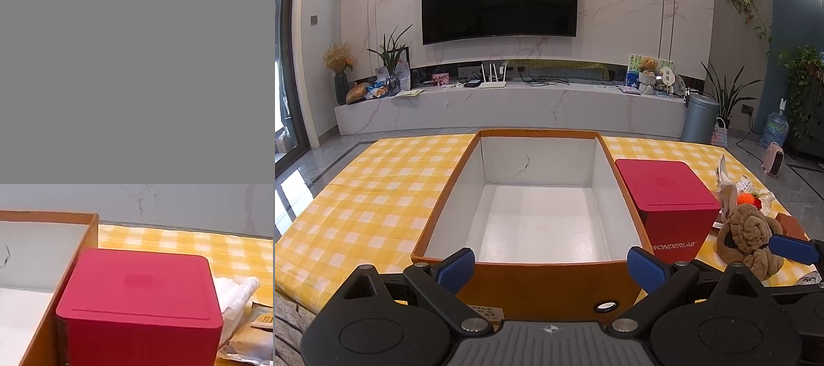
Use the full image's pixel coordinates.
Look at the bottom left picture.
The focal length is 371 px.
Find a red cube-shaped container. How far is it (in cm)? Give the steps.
Position in the image: (143, 351)
Opposite edges: (57, 335), (218, 347)
Apparent span = sqrt((218 - 57)**2 + (347 - 335)**2) = 161 px
Actual span ~ 11.2 cm
Distance from the camera = focal length * actual span / apparent span = 371 * 11.2 / 161 = 25.8 cm
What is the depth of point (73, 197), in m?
1.862
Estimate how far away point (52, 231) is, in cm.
45.6
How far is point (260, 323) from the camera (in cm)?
38.7
